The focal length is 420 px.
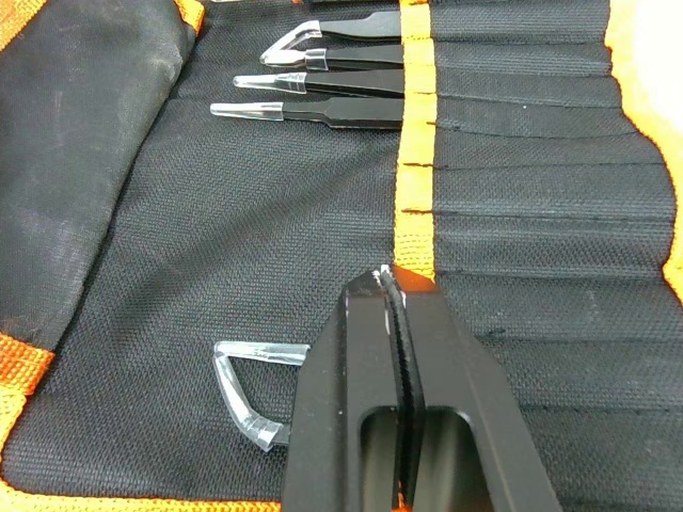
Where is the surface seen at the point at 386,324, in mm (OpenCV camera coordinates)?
(8, 13, 72)

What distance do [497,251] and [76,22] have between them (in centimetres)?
17.1

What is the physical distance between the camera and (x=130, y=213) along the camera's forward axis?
4.83 inches

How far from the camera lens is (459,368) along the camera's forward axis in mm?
65

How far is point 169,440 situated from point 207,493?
0.048ft

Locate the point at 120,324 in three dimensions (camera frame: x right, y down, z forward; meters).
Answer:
(-0.056, 0.019, 0.105)

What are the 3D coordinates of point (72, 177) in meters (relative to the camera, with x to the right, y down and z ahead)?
(-0.084, -0.023, 0.128)

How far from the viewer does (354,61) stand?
142mm

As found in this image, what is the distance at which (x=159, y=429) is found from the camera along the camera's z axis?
9.1 centimetres

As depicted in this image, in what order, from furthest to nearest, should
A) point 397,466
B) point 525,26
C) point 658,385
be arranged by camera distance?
point 525,26, point 658,385, point 397,466

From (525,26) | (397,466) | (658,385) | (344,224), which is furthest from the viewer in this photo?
(525,26)

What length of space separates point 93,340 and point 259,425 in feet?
0.161

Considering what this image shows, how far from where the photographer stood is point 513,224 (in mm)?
105

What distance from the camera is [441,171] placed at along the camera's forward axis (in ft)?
0.375

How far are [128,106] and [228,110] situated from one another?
1.50 inches

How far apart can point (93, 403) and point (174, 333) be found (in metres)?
0.023

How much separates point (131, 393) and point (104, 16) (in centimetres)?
14.1

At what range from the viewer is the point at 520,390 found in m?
0.089

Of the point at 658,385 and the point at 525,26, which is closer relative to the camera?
the point at 658,385

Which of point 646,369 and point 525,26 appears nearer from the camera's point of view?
point 646,369

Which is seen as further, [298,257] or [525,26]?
[525,26]

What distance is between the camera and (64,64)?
152 millimetres

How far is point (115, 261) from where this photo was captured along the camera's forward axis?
0.376 feet
